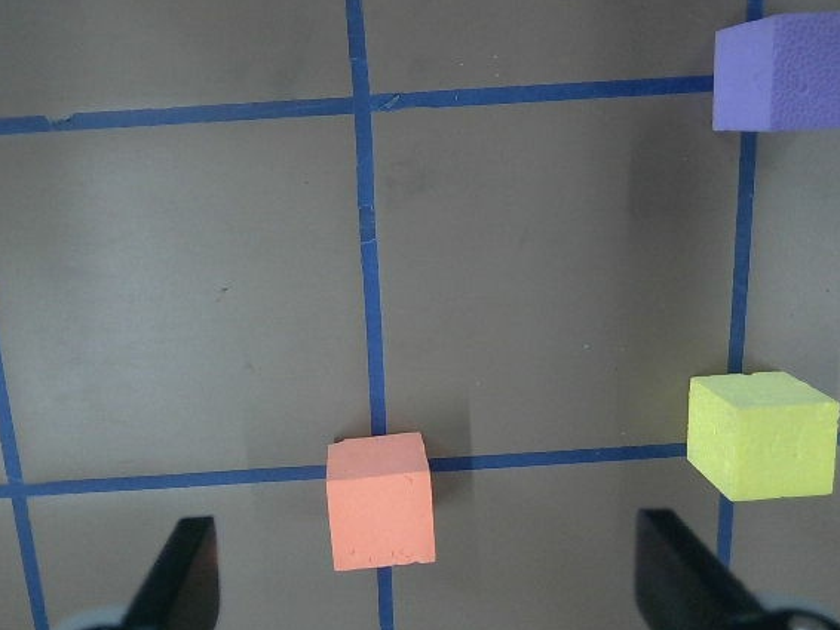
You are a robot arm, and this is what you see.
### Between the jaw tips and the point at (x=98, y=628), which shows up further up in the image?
the jaw tips

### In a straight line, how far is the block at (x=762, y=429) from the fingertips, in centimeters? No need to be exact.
32 centimeters

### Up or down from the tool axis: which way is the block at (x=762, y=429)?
down

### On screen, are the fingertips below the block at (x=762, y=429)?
yes

